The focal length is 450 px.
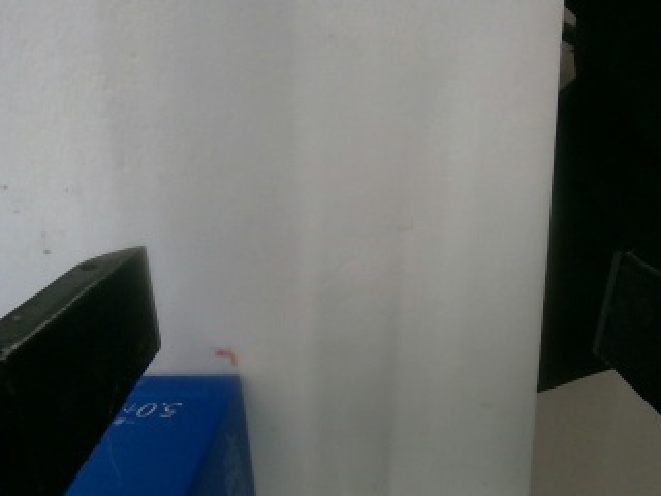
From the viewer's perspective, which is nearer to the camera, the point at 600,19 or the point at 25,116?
the point at 25,116

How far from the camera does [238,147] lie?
0.609ft

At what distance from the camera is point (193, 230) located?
19.5cm

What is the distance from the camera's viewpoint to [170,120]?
18.4cm

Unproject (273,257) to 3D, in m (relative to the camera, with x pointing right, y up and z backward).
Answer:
(-0.025, -0.004, -0.198)

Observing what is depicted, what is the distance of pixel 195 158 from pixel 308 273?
0.07 m

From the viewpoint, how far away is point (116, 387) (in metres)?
0.08

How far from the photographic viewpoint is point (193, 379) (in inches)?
8.28

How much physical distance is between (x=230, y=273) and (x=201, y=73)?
0.08m

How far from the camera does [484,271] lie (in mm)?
197

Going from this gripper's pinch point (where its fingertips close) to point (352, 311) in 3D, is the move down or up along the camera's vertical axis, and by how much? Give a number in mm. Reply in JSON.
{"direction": "down", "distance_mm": 21}

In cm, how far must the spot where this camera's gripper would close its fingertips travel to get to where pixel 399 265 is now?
8.6

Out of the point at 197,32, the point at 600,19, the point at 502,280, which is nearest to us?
the point at 197,32

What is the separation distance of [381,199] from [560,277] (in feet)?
0.67

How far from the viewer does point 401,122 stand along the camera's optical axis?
0.596 ft

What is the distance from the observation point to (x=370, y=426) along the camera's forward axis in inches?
8.61

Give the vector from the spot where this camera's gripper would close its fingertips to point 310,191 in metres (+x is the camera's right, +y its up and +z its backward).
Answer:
(-0.018, 0.032, -0.076)

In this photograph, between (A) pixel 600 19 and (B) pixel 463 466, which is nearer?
(B) pixel 463 466

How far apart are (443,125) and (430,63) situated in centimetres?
2.4

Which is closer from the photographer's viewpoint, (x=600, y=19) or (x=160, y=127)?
(x=160, y=127)

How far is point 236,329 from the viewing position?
0.679 feet

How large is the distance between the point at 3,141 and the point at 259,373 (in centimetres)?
14.9

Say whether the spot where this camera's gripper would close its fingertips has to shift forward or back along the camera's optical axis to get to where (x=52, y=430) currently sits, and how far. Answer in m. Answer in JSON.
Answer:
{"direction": "back", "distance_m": 0.050}

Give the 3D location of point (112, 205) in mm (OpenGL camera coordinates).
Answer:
(-94, 18, -194)

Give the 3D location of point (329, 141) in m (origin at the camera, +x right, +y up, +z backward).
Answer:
(0.000, 0.044, -0.184)

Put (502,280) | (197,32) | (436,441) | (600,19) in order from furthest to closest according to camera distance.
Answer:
(600,19)
(436,441)
(502,280)
(197,32)

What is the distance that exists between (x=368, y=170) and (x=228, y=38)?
76mm
